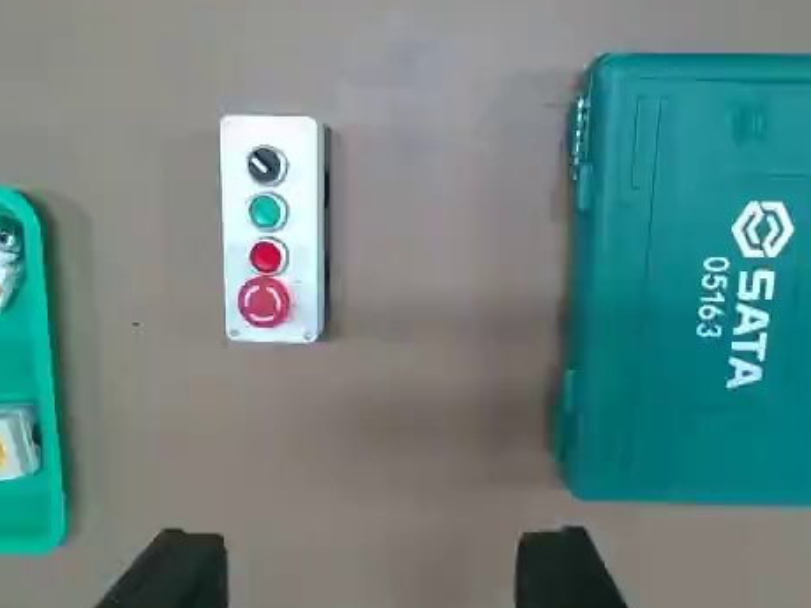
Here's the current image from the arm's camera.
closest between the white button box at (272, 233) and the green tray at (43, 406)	The white button box.
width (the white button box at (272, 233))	77 mm.
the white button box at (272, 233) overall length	167 mm.
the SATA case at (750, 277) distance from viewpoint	502 mm.
